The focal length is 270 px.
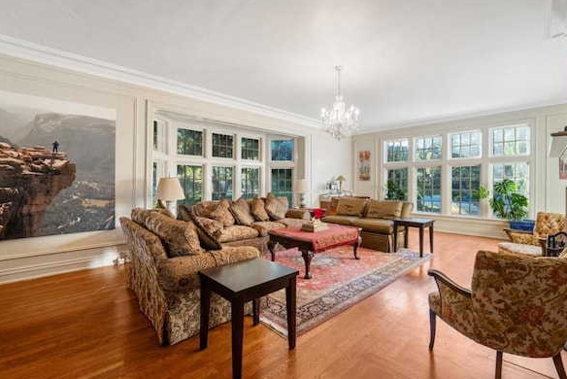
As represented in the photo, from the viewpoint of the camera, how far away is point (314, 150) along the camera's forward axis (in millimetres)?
7519

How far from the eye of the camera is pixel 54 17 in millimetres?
2786

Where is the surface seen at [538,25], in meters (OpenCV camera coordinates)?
(2.79, -1.80, 2.96)

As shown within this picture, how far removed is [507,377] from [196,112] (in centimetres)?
524

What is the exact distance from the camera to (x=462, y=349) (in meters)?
2.13

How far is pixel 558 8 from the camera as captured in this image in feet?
8.40

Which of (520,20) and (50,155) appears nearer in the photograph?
(520,20)

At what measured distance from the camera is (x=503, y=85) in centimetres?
475

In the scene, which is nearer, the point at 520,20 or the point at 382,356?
the point at 382,356

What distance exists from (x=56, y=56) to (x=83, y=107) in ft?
2.22

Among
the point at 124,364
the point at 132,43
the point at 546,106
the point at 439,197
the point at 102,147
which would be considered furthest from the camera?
the point at 439,197

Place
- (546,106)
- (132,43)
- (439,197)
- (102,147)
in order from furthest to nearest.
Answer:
(439,197)
(546,106)
(102,147)
(132,43)

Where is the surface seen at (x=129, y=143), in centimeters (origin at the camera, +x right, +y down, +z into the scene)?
(-247, -74, 420)

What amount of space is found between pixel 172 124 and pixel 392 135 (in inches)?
241

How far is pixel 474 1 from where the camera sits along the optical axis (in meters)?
2.55

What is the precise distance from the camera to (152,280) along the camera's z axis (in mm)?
2235

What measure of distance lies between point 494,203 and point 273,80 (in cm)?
568

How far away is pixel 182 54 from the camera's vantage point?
3586 mm

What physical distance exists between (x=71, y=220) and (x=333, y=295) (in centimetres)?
365

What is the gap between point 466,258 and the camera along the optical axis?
4.60 m

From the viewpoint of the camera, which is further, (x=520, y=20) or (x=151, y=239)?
(x=520, y=20)

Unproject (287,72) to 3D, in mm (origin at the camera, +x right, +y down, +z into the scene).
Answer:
(63, -1838, 4156)

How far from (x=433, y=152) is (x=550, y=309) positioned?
265 inches
